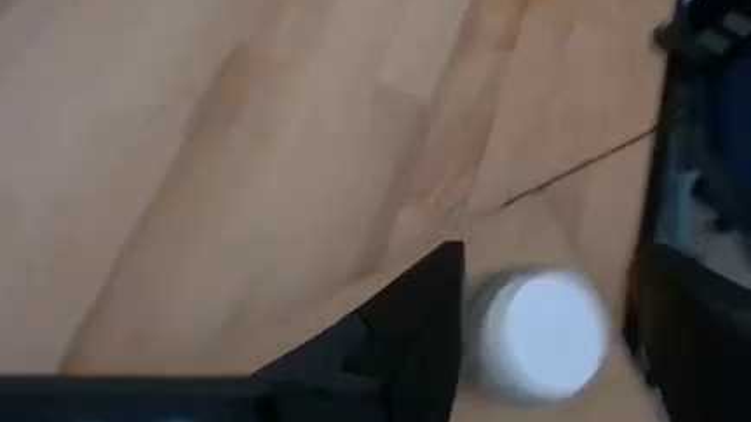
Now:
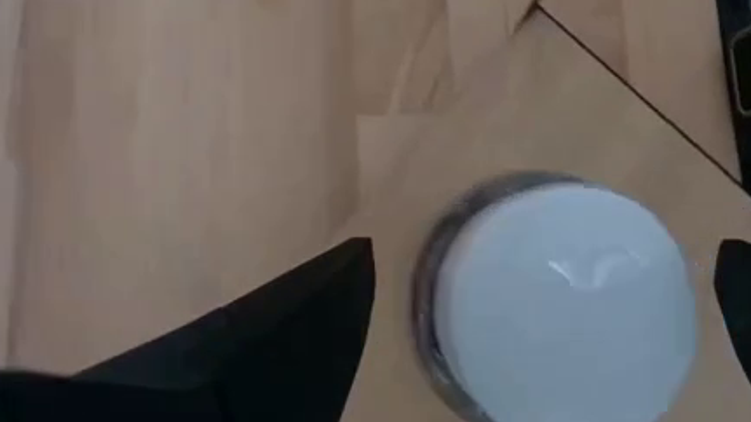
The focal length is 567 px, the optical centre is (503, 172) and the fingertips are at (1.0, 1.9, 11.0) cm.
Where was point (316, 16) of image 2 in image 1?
[401, 133]
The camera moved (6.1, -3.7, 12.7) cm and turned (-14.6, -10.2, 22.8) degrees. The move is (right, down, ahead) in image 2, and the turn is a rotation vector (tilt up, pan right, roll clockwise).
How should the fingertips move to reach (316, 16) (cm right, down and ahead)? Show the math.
Same point in image 1: (401, 133)
Lens distortion: small
With the camera's turn undone = (401, 133) rotated by (14.6, 10.2, -22.8) degrees = (462, 12)
Parallax in x = 462 - 316 = 146 px
Pixels from centre = 462 - 503 = -41 px
Depth = (focal length × move right - pixels from centre × move ahead) / parallax = (567 × 6.1 - (-41) × 12.7) / 146 = (3458.7 - (-520.7)) / 146 = 3979.4 / 146 = 27.3 cm
Right of the camera = (x - centre x) × depth / focal length = (316 - 503) × 27.3 / 567 = -9.0 cm
Down from the camera = (y - centre y) × depth / focal length = (16 - 172) × 27.3 / 567 = -7.5 cm
Offset = (right, down, depth) - fingertips = (-9.0, -7.5, 27.3) - (1.0, 1.9, 11.0) = (-10.0, -9.4, 16.3) cm
Would closing now pinch that exact spot? no
